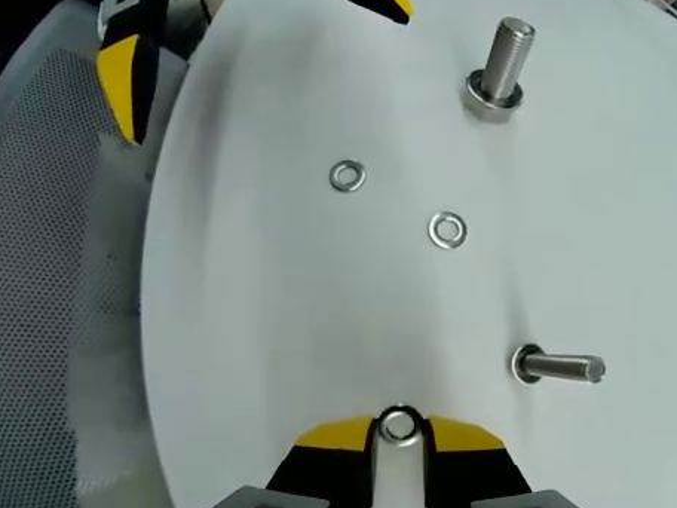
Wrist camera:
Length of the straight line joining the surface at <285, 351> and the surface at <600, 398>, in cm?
Around 17.0cm.
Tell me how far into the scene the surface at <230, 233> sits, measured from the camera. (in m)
That's 0.172m.
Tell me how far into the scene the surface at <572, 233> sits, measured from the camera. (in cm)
About 13.8cm.
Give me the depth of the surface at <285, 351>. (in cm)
The surface at <285, 351> sits about 14.8cm away.
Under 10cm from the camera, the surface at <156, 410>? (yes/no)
No
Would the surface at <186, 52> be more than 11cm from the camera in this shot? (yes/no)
Yes
